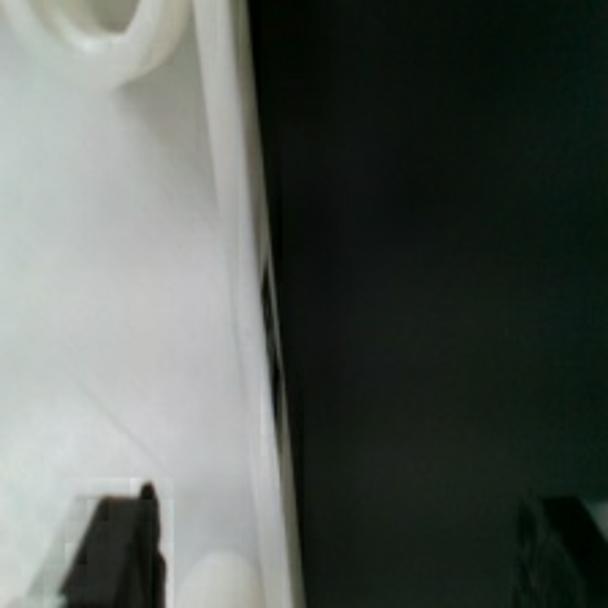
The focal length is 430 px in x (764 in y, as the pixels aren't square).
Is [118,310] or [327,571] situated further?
[327,571]

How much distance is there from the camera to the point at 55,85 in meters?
0.11

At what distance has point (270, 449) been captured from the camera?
10.7cm

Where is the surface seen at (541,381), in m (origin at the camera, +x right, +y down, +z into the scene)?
(0.069, 0.014, 0.128)

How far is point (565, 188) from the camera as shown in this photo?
0.12 meters

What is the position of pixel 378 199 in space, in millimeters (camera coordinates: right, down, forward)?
(19, -15, 116)

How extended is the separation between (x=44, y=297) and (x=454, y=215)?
11.2cm

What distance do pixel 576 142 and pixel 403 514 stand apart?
3.06 inches

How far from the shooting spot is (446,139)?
11.3 cm

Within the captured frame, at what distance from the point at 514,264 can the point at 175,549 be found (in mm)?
112

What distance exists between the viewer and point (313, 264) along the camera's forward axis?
0.12 m

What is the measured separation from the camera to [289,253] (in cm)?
11.8

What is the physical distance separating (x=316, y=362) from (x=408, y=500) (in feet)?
0.13

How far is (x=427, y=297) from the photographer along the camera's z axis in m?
0.12

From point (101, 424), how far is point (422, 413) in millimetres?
94

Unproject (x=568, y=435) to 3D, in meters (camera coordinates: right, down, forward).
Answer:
(0.080, 0.024, 0.132)

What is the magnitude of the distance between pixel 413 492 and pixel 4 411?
121 millimetres

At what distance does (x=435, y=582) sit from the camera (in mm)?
142

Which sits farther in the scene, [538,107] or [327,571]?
[327,571]

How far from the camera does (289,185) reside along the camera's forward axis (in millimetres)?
114
